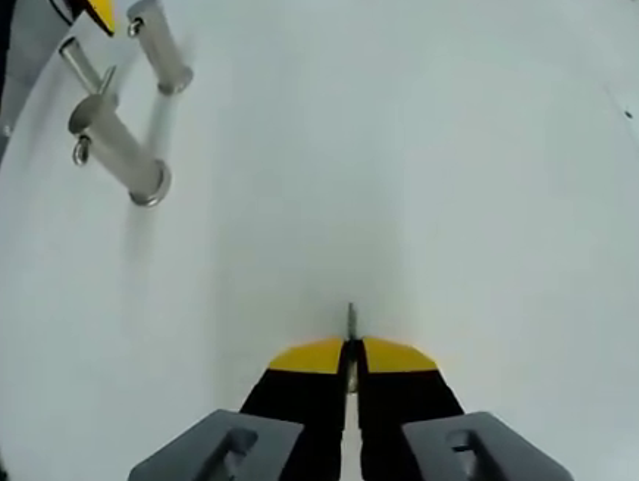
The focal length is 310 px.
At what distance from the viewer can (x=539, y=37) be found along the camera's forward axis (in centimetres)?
18.8

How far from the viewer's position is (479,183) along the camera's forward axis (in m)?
0.147

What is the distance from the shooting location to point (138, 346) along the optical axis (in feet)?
0.419

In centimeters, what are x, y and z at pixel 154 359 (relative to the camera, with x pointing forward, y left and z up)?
(12.6, 7.9, -5.9)

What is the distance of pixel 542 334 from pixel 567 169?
0.352 feet

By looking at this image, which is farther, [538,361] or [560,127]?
[560,127]

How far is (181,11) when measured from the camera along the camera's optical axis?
19.8cm

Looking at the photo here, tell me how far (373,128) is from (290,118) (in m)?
0.046

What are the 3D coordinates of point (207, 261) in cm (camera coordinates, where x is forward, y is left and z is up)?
(13.9, 5.2, -1.0)

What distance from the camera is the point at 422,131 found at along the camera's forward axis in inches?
6.15

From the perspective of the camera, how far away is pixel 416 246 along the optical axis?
0.456 feet

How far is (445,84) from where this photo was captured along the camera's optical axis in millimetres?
166

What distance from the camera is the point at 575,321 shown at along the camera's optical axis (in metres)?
0.124

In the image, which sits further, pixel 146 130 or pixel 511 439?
pixel 146 130

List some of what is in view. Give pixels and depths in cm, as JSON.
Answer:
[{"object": "thin cotter pin", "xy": [350, 321], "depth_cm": 13.0}]

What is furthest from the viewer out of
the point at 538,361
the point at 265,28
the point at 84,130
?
the point at 265,28

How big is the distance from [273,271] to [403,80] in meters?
0.135

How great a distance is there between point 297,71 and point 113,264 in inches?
6.06
